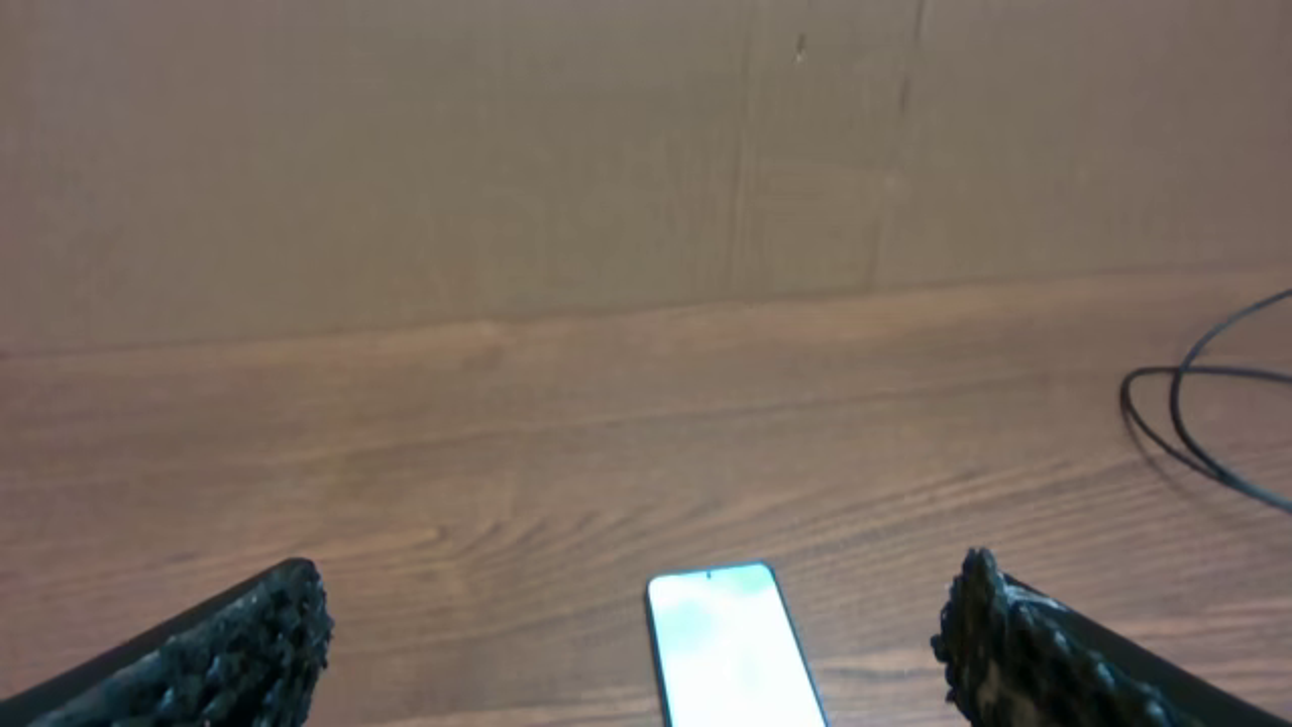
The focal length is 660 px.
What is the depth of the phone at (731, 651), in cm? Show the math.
True size ≈ 7.4 cm
Edges: (657, 662), (797, 642)
Apparent size = √((797 - 657)² + (662 - 642)²) = 141 px
Depth = focal length · true size / apparent size = 660 · 7.4 / 141 = 34.6 cm
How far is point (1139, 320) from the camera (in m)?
0.62
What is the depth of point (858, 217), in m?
0.62
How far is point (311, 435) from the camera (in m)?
0.50
